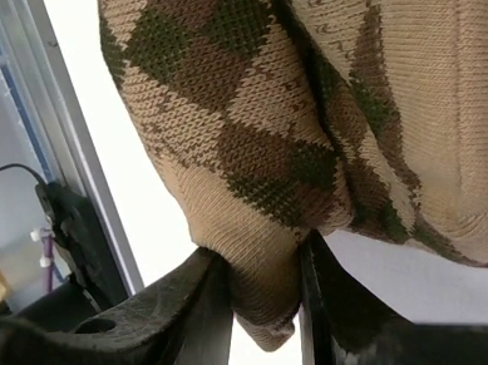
(1) Are my finger tips less than 100 mm off from the sock at column 376, row 64?
Solution: Yes
